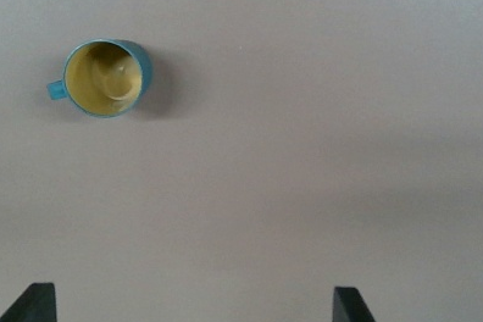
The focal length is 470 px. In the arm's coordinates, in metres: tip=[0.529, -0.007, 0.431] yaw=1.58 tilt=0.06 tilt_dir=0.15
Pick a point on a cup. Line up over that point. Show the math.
Cup: at (109, 73)
Going straight down, the gripper lands at: (214, 114)
Offset right in the image ≈ -0.127 m
Offset up in the image ≈ 0.050 m
Image right, in the arm's axes = (cos(yaw), sin(yaw)) = (cos(1.58), sin(1.58)) = (-0.009, 1.000)
Image up, in the arm's axes = (-sin(yaw), cos(yaw)) = (-1.000, -0.009)
Move = offset right × image right + offset up × image up = -0.127 × (-0.009, 1.000) + 0.050 × (-1.000, -0.009) = (-0.049, -0.127) m
Target = tip + move = (0.529, -0.007) + (-0.049, -0.127) = (0.480, -0.134) m
Length of the move = √((-0.049)² + (-0.127)²) = 0.136 m
Lined up before moving (within 0.02 m)? 0.136 ≥ 0.02, so no
